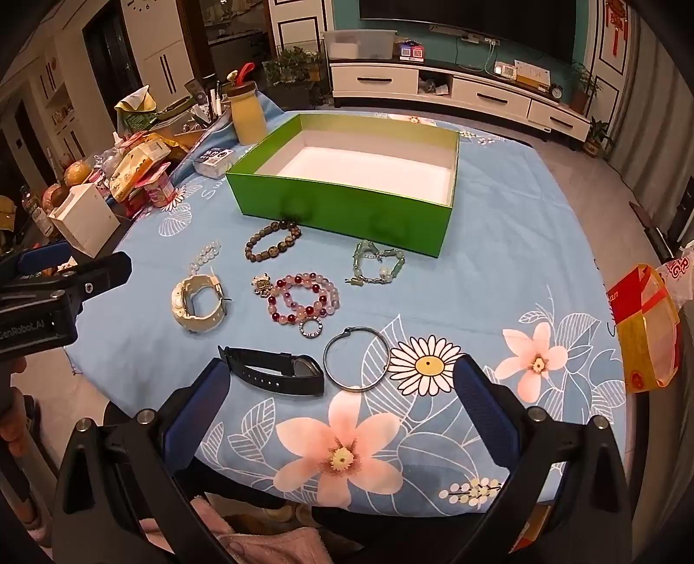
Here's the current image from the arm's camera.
Operator: Which one is closer up, the empty green box at (338, 204) or the point at (374, 409)?
Robot: the point at (374, 409)
Operator: closest to cam between the point at (365, 79) and the white watch at (197, 303)?
Robot: the white watch at (197, 303)
Operator: Check: the point at (345, 70) nearer than 70 centimeters to camera?
Robot: no
Operator: Is the point at (187, 239) at less than 70 centimeters from the camera?
Robot: yes
Operator: Can you tell how far the point at (413, 340) is from the camera, in cm?
Robot: 24 centimeters
Operator: When you look at this picture and think about how far things are from the camera, which would you say is nearer, the point at (233, 278) or the point at (460, 418)?
Robot: the point at (460, 418)
Operator: How far does the white watch at (197, 303) sit from the point at (365, 79), in cm?
Robot: 188 centimeters
Operator: Distance, the point at (233, 278) to the empty green box at (338, 204), in cm?
Robot: 15 centimeters
